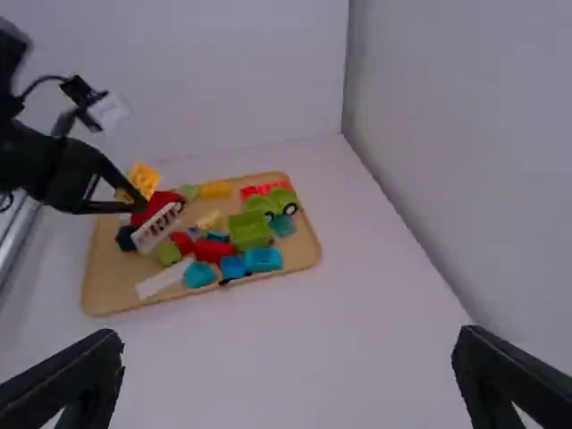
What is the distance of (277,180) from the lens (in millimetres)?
733

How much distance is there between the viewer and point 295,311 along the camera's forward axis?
19.97 inches

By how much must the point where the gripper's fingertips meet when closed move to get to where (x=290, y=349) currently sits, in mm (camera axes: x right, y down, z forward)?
(3, 139, 370)

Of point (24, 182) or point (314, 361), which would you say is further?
point (314, 361)

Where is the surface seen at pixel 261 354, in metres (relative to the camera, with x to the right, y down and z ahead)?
(-0.034, 0.179, 0.461)

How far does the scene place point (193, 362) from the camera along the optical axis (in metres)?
0.455

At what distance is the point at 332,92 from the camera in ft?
2.638

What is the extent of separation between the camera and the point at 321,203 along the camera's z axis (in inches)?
26.87

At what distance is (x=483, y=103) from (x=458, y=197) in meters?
0.139

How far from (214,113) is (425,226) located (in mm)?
497

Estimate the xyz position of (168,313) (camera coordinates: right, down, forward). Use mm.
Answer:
(-173, 138, 511)

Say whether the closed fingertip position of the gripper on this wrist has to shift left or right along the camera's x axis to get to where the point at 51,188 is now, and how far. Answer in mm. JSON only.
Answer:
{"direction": "left", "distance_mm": 217}

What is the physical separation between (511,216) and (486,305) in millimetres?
142

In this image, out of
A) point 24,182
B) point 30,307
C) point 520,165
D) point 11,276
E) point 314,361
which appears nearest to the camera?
point 24,182

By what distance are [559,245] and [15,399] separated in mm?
452

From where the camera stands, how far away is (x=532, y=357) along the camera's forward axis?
0.235ft

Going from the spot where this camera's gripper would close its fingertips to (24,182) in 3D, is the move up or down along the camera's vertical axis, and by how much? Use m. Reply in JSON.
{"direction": "up", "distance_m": 0.067}

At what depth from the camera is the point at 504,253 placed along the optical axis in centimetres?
44.3

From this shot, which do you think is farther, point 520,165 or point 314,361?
point 314,361

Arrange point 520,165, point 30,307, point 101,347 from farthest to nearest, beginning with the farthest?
point 30,307
point 520,165
point 101,347

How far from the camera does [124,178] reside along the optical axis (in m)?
0.377

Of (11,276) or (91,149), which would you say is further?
(11,276)

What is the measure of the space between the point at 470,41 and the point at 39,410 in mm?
528

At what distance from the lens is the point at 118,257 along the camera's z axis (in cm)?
58.9

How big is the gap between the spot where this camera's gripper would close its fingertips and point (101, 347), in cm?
4.7

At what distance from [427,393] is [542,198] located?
260mm

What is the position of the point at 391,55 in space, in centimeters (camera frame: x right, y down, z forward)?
(18.7, -29.1, 62.2)
